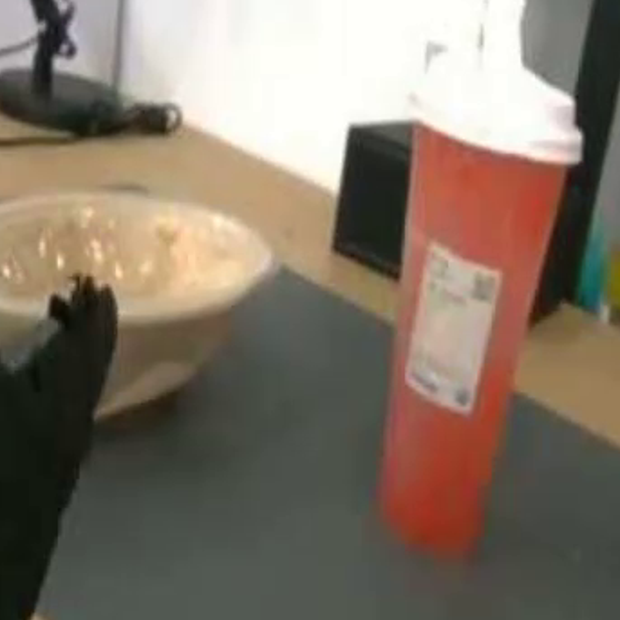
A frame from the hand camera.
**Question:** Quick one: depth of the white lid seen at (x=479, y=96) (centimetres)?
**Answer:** Roughly 41.4 centimetres from the viewpoint.

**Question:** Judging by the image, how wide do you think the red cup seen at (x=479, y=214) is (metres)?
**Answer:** Somewhere near 0.063 metres.

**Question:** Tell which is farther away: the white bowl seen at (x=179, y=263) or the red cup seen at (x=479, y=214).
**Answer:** I think the white bowl.

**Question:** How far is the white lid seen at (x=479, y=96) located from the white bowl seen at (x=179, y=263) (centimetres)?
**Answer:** Approximately 25.9 centimetres.

